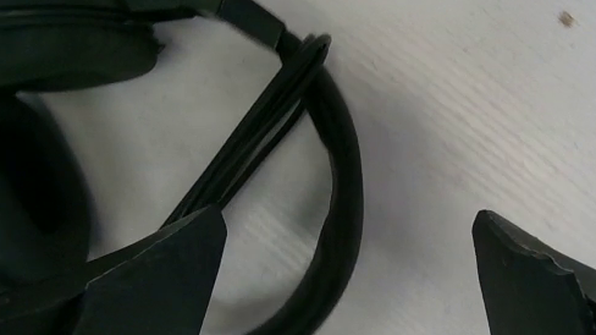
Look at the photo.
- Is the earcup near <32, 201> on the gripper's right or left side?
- left
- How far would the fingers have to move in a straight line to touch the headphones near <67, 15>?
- about 0.118 m
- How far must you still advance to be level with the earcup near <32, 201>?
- about 0.028 m
